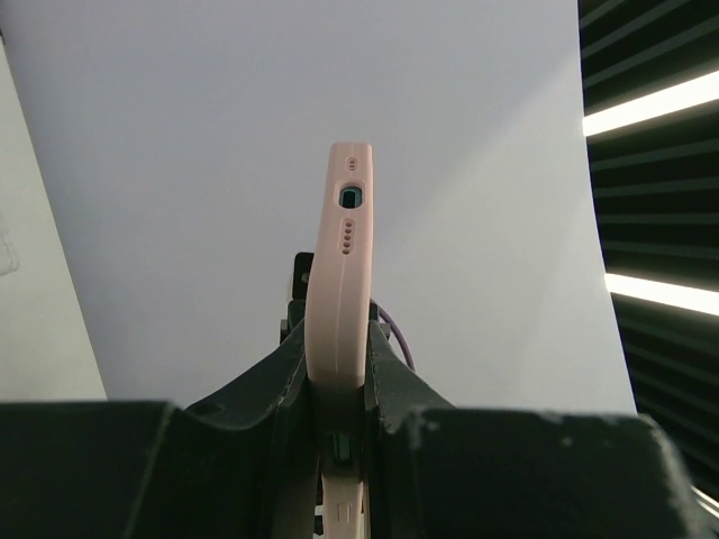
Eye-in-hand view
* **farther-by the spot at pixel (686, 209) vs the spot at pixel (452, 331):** 116.7 cm
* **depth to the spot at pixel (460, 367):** 82.4 cm
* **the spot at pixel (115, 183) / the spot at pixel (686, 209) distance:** 228.6 cm
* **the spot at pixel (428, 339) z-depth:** 80.9 cm
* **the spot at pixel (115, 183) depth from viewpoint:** 69.2 cm
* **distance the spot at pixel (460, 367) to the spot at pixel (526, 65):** 56.5 cm
